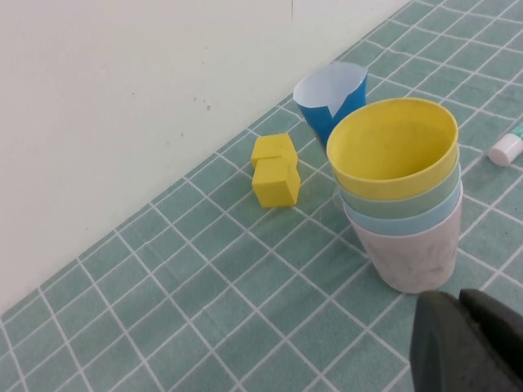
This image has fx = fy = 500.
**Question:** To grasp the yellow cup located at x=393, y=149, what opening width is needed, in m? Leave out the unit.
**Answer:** 0.08

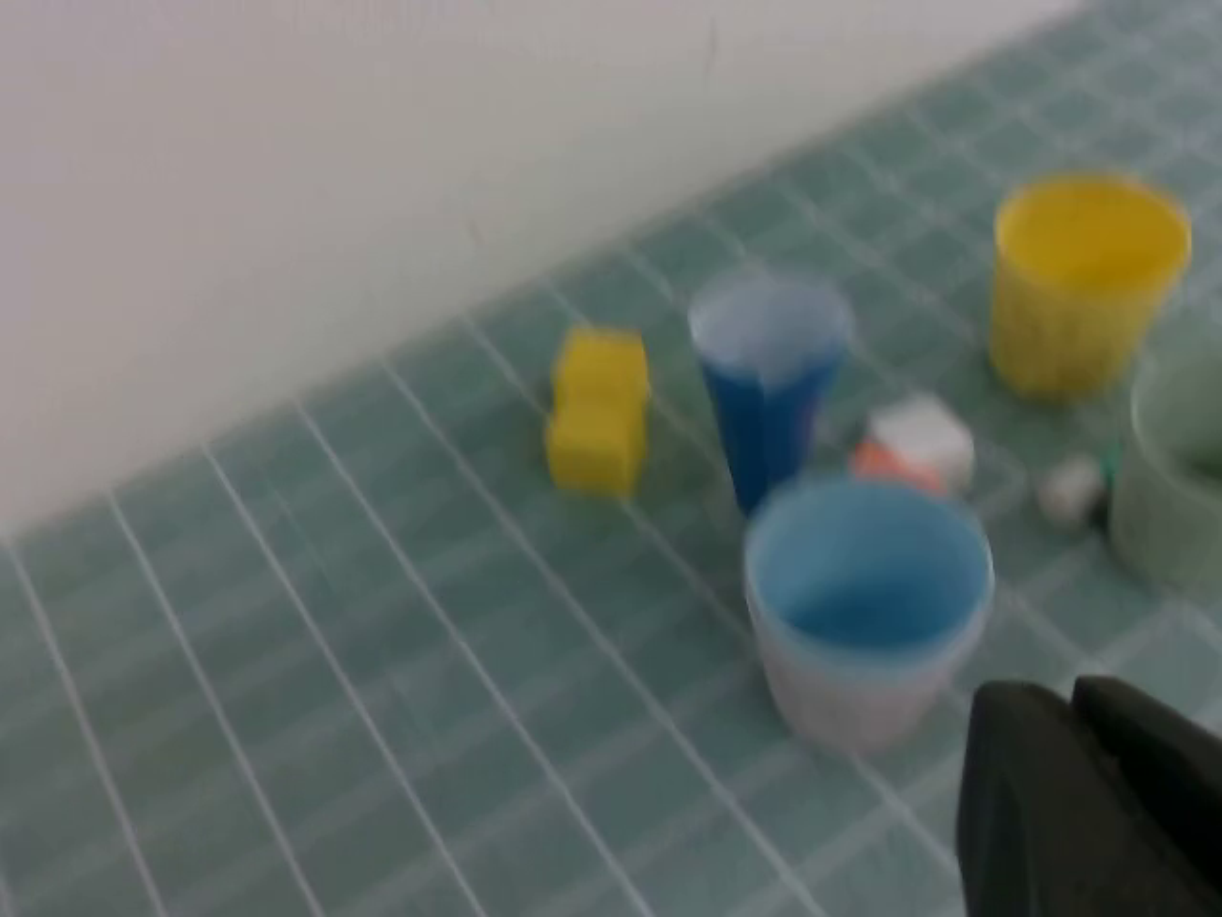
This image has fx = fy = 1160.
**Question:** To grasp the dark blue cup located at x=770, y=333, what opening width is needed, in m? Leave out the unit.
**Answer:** 0.05

